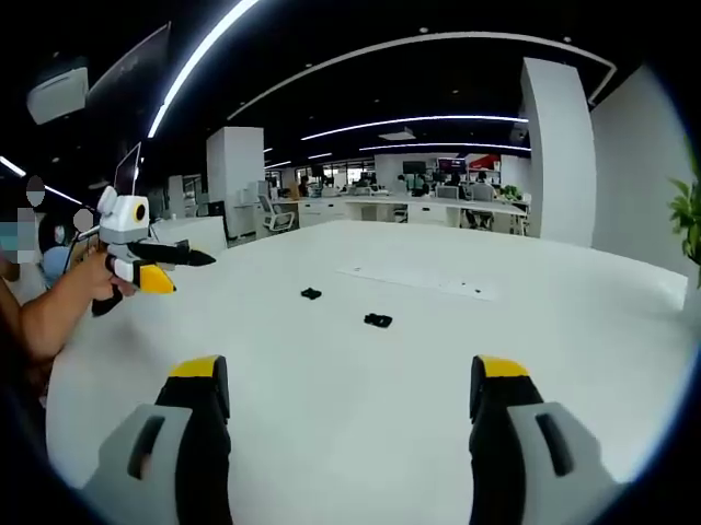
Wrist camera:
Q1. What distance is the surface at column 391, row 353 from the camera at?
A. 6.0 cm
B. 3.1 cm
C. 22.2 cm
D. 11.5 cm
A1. C. 22.2 cm

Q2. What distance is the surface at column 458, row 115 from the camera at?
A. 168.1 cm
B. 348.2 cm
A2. B. 348.2 cm

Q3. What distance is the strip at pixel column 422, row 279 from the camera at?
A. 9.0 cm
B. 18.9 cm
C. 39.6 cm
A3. C. 39.6 cm

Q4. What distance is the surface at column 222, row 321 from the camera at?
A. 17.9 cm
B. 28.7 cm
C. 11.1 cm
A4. B. 28.7 cm

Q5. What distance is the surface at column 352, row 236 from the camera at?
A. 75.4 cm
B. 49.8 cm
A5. A. 75.4 cm

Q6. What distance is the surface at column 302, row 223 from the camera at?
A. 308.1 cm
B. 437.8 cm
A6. A. 308.1 cm

